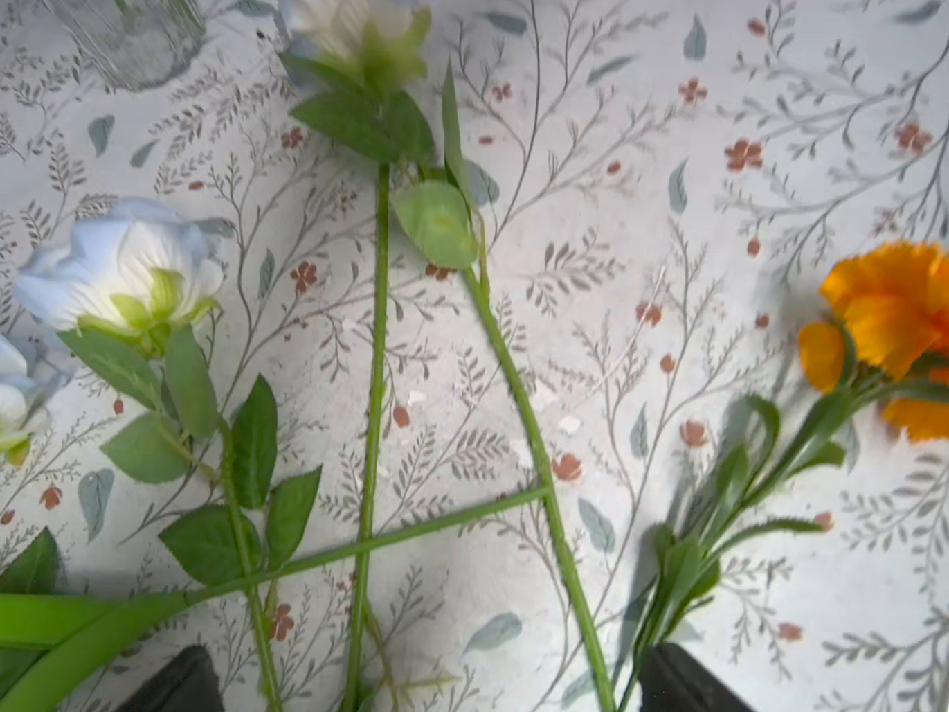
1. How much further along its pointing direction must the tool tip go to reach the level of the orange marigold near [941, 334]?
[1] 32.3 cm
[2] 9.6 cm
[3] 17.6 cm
2
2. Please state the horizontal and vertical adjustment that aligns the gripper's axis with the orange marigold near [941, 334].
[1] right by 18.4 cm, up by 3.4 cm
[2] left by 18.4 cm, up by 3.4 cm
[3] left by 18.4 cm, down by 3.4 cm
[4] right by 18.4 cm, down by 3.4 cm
1
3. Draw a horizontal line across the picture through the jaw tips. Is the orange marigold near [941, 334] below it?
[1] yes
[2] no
2
